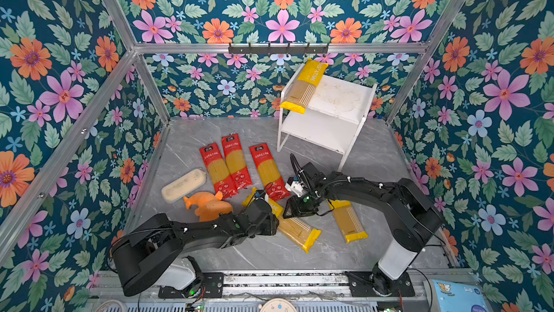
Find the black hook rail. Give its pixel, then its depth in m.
(288, 50), 0.942 m
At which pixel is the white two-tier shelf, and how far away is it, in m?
(337, 110), 0.800 m
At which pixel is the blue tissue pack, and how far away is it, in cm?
(456, 300), 68.2 cm
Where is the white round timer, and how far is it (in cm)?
(278, 308), 69.6 cm
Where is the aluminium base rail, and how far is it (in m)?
(257, 279), 0.770 m
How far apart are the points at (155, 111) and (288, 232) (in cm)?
86.7
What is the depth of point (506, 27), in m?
0.659
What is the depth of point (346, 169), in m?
1.013
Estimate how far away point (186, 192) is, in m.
0.942
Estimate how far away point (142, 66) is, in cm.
100.4
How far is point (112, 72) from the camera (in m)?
0.840
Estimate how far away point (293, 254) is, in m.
0.821
